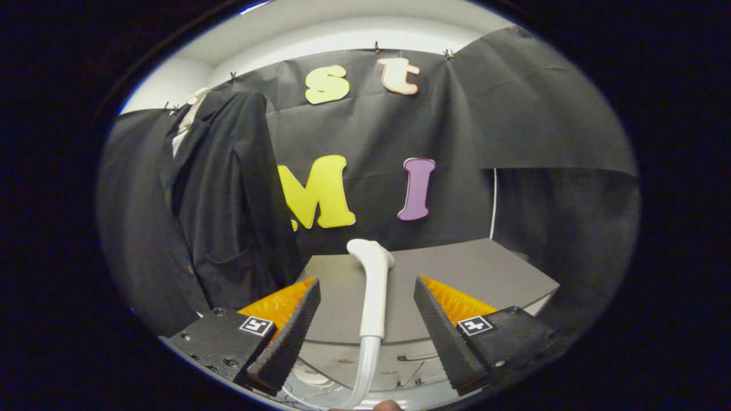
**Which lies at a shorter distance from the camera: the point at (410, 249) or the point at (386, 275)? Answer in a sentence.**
Of the point at (410, 249) and the point at (386, 275), the lower depth value goes to the point at (386, 275).

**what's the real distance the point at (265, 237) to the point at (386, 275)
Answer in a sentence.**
The estimated distance from the point at (386, 275) to the point at (265, 237) is 226 millimetres.

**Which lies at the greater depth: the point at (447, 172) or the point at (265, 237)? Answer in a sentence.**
Depth comparison of the point at (447, 172) and the point at (265, 237): the farther is the point at (447, 172).

